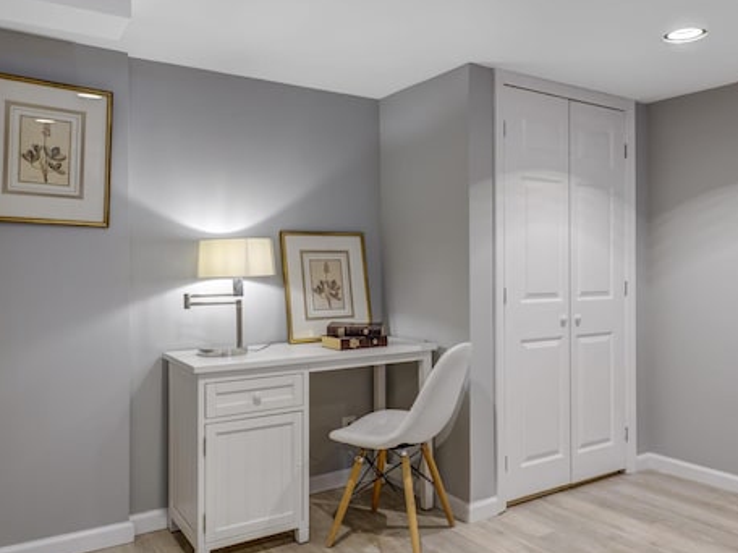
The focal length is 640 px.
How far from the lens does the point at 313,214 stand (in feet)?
12.4

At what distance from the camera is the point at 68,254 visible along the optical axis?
3.02 meters

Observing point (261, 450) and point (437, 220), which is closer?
point (261, 450)

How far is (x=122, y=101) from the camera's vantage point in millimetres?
3178

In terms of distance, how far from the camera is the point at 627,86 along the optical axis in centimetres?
361

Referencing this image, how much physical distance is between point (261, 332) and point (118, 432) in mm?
855

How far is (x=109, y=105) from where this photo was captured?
3106 millimetres

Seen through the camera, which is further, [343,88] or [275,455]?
[343,88]

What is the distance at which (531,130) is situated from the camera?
347cm

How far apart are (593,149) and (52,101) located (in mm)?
2840

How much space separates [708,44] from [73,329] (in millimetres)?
3218

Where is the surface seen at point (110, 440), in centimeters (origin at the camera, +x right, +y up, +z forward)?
(-121, -77, 311)

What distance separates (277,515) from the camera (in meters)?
2.98

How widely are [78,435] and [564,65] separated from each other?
296 cm

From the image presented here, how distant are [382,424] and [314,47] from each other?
1841 mm

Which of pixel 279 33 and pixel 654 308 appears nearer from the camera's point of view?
pixel 279 33

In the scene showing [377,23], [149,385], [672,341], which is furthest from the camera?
[672,341]

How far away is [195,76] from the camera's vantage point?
3.40 meters

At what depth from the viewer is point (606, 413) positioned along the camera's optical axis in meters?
3.80

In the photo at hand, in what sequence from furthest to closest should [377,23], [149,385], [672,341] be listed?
[672,341]
[149,385]
[377,23]

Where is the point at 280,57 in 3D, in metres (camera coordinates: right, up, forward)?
(-0.43, 1.09, 3.21)

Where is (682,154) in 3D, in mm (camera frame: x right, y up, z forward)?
(1916, 748, 3805)

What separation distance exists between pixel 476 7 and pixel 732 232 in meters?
2.08
